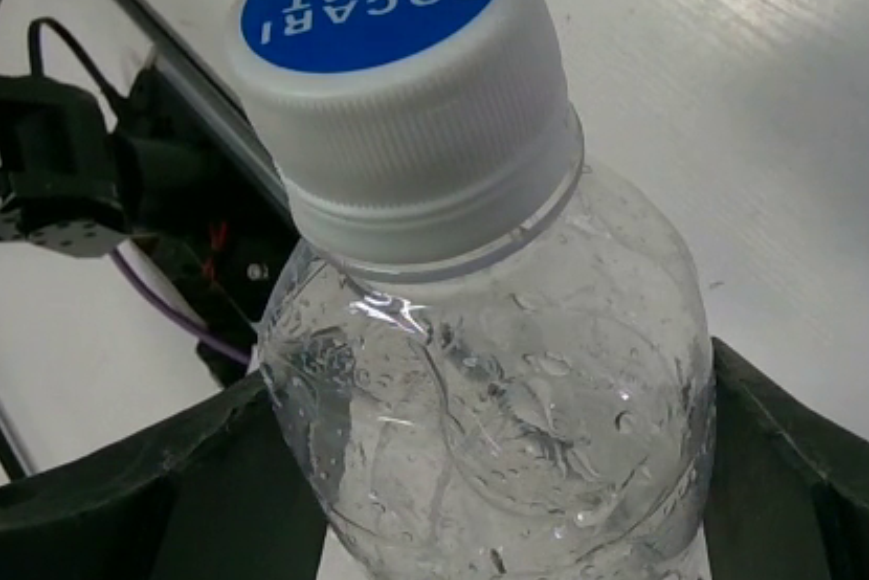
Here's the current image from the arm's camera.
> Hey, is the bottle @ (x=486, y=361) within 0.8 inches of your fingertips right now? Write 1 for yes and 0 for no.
0
